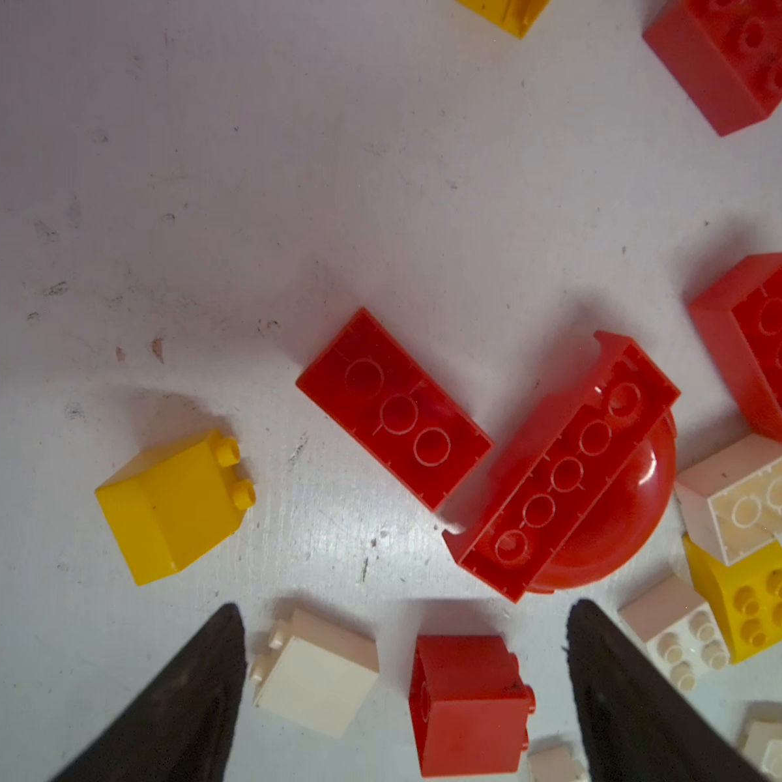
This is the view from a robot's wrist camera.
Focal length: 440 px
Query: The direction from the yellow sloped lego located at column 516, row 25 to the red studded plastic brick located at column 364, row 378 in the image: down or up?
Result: down
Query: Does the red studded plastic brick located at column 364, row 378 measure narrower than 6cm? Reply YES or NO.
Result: YES
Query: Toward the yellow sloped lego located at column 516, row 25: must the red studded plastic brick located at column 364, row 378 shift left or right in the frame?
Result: right
